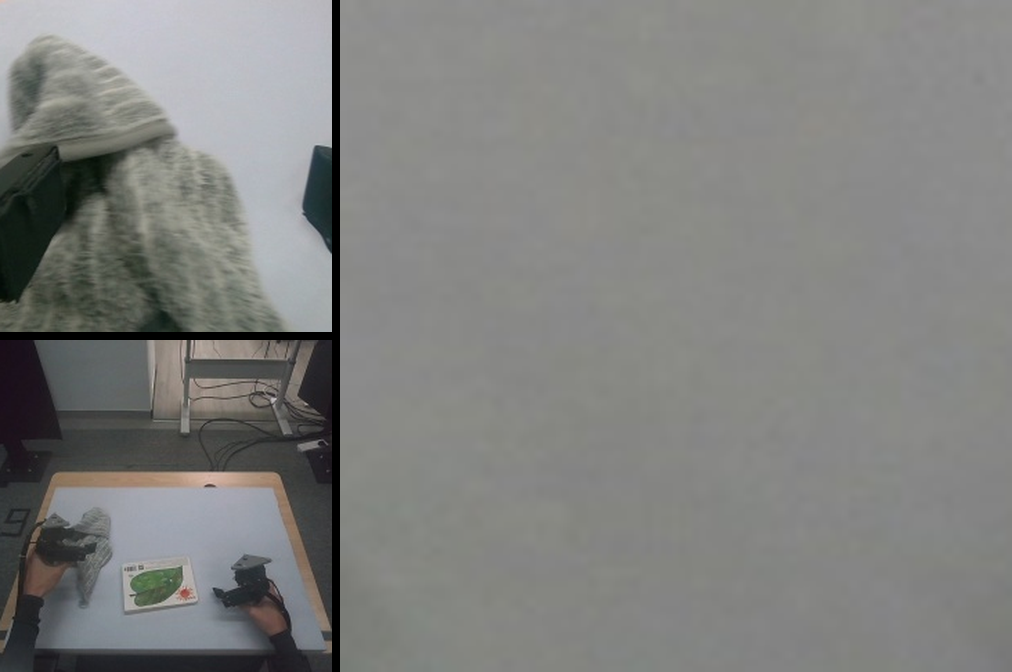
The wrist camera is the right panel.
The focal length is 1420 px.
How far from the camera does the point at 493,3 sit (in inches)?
4.34

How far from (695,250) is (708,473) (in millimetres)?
17

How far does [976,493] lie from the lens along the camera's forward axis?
0.329 feet

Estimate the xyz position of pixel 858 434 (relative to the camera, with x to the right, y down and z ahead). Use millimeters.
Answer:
(12, 6, 101)

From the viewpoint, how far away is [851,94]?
111 mm

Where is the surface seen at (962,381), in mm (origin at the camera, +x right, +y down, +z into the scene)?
(20, 3, 103)

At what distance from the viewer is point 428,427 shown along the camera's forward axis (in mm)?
97

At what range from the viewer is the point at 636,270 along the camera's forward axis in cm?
10.3

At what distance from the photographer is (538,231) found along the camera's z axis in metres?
0.104

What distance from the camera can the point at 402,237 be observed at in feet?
0.335

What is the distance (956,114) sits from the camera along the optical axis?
0.111 m

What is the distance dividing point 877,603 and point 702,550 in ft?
0.039

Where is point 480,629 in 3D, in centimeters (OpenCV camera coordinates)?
(-1.3, 1.9, 9.3)

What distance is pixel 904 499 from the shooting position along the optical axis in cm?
9.9
